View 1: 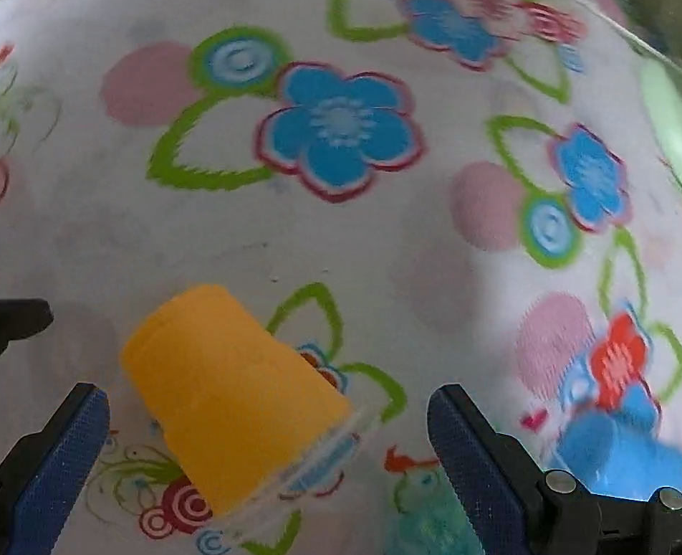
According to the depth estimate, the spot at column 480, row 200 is 0.240 metres from the camera.
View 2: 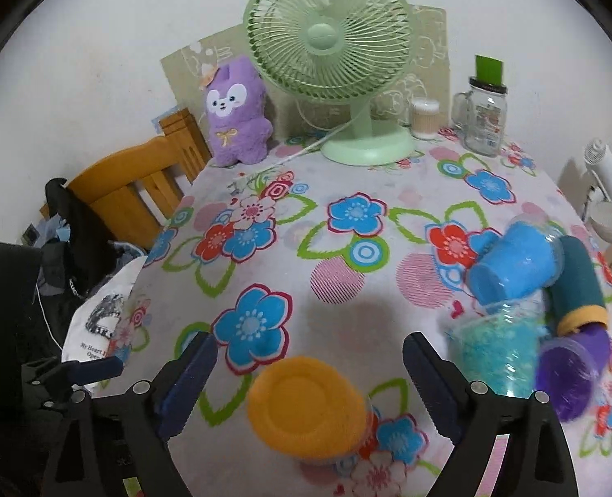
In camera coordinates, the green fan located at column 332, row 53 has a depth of 0.227 metres.
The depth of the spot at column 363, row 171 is 0.372 metres.
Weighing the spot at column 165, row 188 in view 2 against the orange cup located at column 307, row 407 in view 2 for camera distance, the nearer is the orange cup located at column 307, row 407 in view 2.
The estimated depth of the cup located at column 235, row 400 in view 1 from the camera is 0.133 metres.
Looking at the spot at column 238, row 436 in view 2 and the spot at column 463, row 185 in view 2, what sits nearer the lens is the spot at column 238, row 436 in view 2.
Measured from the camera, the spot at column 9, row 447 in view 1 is 0.159 metres away.
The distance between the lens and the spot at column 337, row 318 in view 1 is 0.209 metres.
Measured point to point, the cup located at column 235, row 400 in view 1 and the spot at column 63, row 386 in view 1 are 0.104 metres apart.
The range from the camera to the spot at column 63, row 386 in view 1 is 0.173 metres.
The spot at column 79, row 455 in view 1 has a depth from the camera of 0.085 metres.
